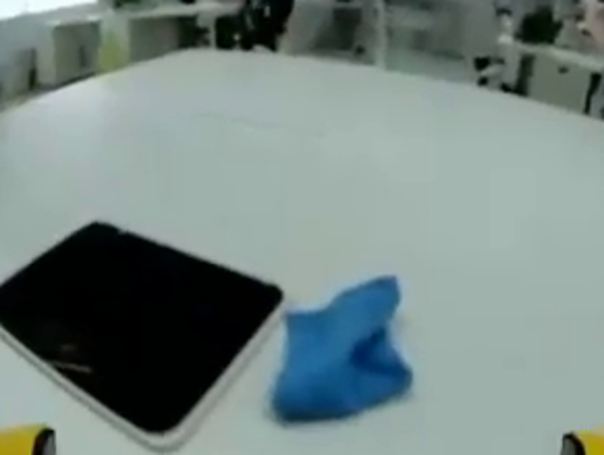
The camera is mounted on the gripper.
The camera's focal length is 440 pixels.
depth of the surface at <571, 52>
Measure in centimetres. Roughly is fine. Digits only.
284
Depth to the surface at <30, 154>, please. Measure in centimetres. Roughly is fine. Digits only.
59
I'm trying to tell which is farther from the camera, the surface at <144, 150> or the surface at <513, 399>.
surface at <144, 150>
Relative to the camera, is the surface at <310, 300> farther off than the surface at <67, 71>?
no
depth of the surface at <248, 69>
Measure in centimetres. Roughly is fine. Digits only.
107
Next, the distance between the surface at <248, 69> and the surface at <30, 154>. Measure in centimetres. Roughly is fine. Digits only.
64
What is the true 3D distance from the surface at <67, 71> to the surface at <513, 399>? Measure in centimetres. Roughly is fine. Digits only.
511
